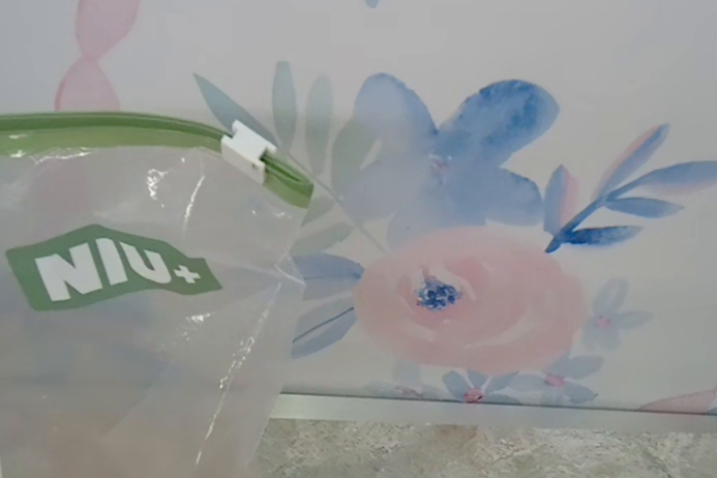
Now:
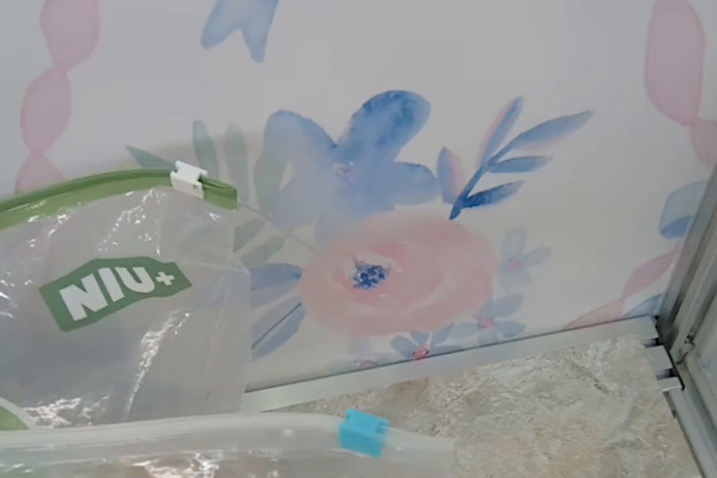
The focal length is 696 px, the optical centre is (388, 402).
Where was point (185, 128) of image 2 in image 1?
[267, 68]
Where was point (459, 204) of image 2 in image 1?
[561, 237]
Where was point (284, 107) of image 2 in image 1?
[387, 69]
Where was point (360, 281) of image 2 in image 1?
[426, 299]
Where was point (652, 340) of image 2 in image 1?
out of view
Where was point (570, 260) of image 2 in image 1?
[667, 331]
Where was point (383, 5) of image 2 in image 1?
out of view
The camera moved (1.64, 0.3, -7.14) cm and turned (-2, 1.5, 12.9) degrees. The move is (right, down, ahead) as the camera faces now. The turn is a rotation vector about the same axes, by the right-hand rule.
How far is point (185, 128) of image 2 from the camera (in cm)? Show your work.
Match in image 1: (267, 68)
Lens distortion: small, but non-square pixels can throw off triangulation
Estimated depth ~ 39.0 cm
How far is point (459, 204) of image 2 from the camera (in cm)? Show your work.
Match in image 1: (561, 237)
Lens distortion: small, but non-square pixels can throw off triangulation
Estimated depth ~ 46.5 cm
